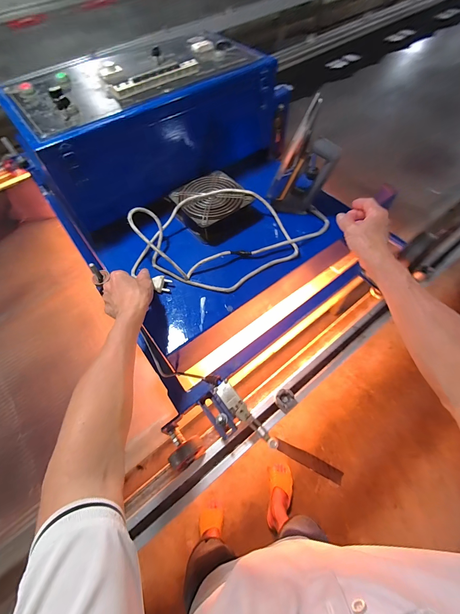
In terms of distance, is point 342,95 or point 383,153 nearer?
point 383,153

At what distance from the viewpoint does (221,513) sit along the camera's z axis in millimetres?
1073

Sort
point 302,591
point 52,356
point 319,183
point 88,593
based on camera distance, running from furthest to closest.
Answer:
point 52,356, point 319,183, point 302,591, point 88,593

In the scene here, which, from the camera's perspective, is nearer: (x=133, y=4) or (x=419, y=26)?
(x=419, y=26)

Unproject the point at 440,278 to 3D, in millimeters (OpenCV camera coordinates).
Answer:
(1236, -169, 1568)

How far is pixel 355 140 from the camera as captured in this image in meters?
1.18

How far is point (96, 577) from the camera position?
7.20 inches

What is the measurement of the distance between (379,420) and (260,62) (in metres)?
1.35

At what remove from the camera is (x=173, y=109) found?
58.9 cm

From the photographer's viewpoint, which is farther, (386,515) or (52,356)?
(386,515)

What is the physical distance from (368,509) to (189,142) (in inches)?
55.87

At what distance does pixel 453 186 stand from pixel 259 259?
0.78 m

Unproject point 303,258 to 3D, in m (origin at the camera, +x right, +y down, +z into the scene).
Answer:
(0.154, -0.102, 0.564)

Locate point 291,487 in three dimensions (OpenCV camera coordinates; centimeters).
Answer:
(25.3, 74.5, 110.2)

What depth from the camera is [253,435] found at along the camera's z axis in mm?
545

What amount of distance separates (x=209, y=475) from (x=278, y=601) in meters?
0.30

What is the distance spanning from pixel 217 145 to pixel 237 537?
4.399 feet

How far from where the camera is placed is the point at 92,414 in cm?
28.0

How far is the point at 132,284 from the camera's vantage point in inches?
17.35

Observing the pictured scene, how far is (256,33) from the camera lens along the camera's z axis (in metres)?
2.07

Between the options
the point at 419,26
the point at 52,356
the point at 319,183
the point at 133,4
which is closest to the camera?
the point at 319,183

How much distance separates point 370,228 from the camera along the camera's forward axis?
42.8 centimetres

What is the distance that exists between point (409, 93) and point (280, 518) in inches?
78.32
